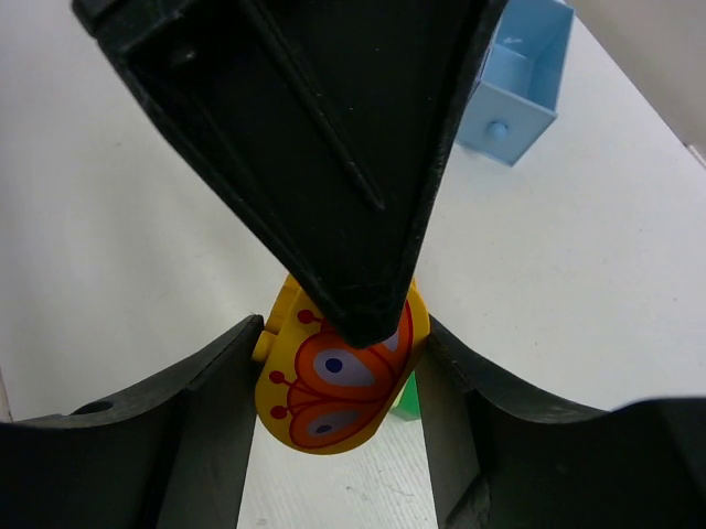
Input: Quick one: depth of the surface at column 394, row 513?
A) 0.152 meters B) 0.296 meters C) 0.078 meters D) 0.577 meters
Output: B
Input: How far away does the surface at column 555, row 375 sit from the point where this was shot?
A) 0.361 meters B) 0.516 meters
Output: A
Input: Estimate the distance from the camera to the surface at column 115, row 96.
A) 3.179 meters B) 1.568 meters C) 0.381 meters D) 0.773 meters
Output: C
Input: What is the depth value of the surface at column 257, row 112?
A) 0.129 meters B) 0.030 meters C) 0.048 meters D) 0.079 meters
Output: D
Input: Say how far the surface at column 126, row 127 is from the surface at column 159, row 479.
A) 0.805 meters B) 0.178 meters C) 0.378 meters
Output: C
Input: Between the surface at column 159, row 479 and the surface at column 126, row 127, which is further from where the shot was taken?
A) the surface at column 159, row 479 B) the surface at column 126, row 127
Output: B
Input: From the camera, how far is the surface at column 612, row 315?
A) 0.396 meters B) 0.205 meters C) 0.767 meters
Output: A
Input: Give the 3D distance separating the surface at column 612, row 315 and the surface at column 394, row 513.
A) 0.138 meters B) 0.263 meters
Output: B
